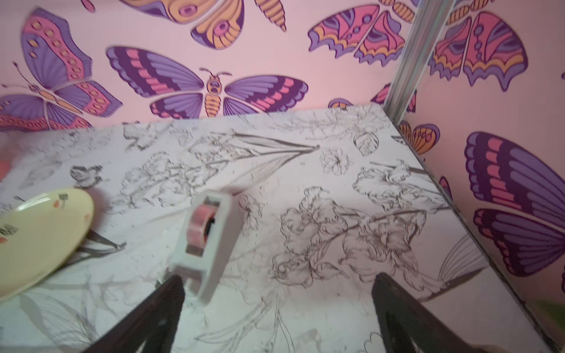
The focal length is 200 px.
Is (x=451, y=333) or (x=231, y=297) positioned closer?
(x=451, y=333)

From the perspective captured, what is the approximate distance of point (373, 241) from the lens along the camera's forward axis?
262mm

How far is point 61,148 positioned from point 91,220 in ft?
0.807

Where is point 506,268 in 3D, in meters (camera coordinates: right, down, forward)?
(0.308, 0.120, 0.267)

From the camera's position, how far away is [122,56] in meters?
0.370

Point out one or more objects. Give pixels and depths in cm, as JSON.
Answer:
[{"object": "dispenser", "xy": [208, 244], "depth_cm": 22.6}]

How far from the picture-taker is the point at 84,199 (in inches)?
12.18

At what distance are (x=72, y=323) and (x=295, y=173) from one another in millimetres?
324

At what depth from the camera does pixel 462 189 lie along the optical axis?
31.9 cm

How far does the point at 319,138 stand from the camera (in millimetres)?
396

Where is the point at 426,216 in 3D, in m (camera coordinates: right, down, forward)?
(0.209, 0.057, 0.277)

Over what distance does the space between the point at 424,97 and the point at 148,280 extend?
531 mm

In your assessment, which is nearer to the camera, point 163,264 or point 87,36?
point 163,264

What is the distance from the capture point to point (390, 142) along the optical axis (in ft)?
1.239

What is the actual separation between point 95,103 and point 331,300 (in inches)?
22.13

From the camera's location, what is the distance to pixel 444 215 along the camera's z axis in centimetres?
27.7

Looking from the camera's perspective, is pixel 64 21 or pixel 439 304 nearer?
pixel 439 304

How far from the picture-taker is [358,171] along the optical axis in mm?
337
